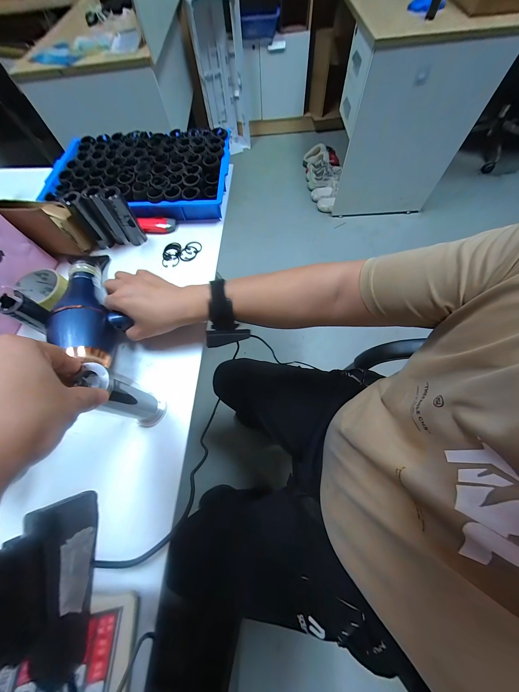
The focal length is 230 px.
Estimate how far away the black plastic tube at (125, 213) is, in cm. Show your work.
Edge pixels: (108, 189), (141, 243)
Actual size ~ 12.7 cm
Size in the image = sqrt((141 - 108)**2 + (243 - 189)**2) = 63 px
Depth = focal length * actual size / size in the image = 230 * 12.7 / 63 = 46.4 cm
